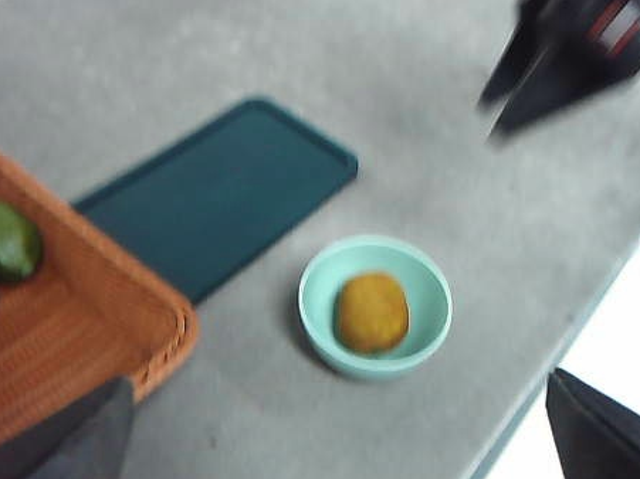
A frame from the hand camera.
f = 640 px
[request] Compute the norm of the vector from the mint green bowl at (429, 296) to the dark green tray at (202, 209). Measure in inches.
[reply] 9.2
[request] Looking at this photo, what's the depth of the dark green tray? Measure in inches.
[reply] 24.1
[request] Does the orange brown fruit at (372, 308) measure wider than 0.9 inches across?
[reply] Yes.
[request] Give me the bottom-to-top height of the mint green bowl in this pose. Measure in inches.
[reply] 1.9
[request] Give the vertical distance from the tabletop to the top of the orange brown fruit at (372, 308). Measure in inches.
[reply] 1.7
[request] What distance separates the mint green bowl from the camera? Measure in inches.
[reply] 20.8
